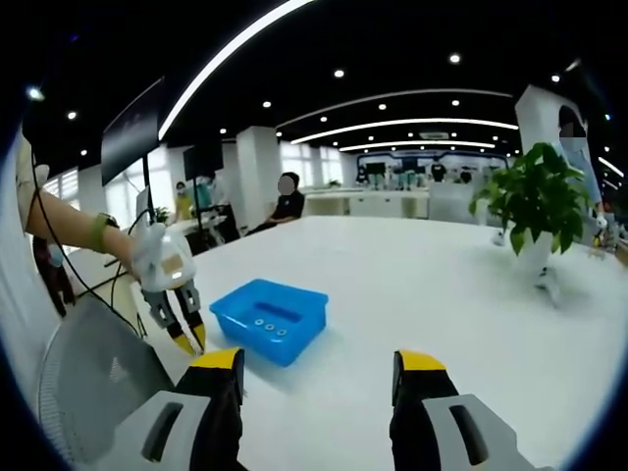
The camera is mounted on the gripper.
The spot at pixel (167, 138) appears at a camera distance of 3028 mm.
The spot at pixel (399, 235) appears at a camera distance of 763 mm.
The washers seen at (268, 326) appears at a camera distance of 324 mm.
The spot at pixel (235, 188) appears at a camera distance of 4530 mm.
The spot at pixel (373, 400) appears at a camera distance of 179 mm.
